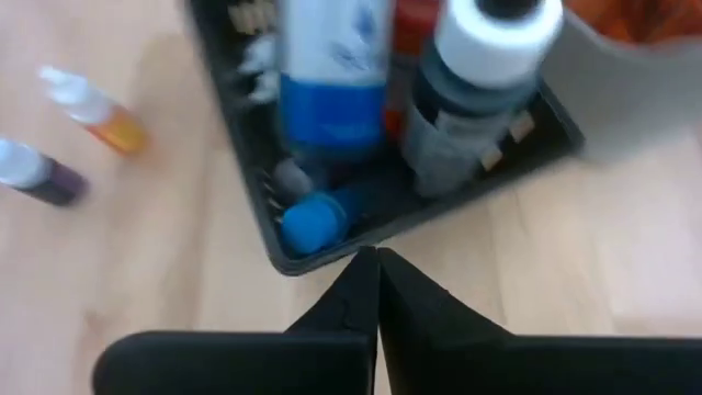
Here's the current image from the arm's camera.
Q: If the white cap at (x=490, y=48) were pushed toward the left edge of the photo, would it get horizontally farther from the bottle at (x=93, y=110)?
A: No
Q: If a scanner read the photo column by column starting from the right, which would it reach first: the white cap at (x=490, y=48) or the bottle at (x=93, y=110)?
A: The white cap
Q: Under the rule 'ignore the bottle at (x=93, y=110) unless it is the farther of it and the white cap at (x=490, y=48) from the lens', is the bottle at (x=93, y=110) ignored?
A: No
